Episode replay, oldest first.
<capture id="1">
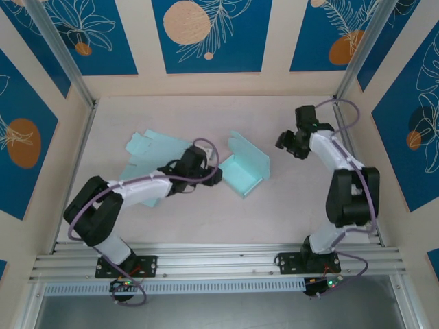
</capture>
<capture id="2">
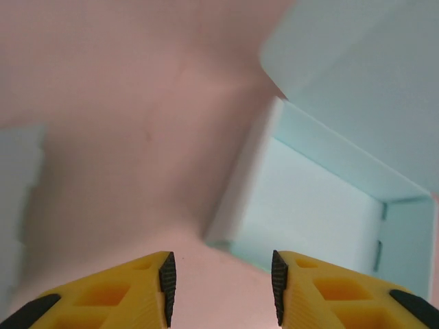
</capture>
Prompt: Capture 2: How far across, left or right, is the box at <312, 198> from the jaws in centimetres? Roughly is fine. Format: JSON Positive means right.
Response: {"right_cm": 7}

